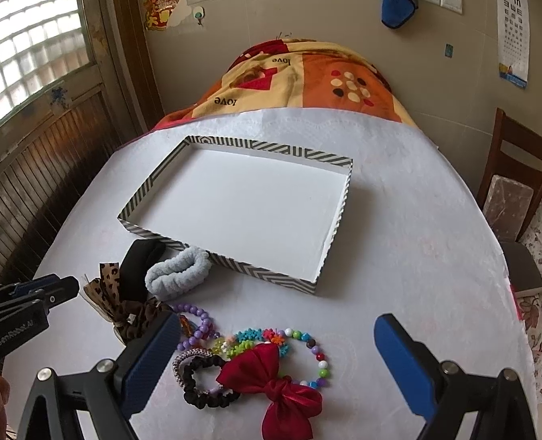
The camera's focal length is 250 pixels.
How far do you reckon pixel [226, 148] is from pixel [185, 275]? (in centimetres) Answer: 29.1 cm
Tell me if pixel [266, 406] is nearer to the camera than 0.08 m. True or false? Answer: False
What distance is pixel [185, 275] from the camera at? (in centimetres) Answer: 25.8 cm
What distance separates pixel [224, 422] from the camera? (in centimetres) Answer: 17.7 cm
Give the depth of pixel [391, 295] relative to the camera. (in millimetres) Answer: 265 mm
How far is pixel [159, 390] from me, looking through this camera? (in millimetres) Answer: 199 mm
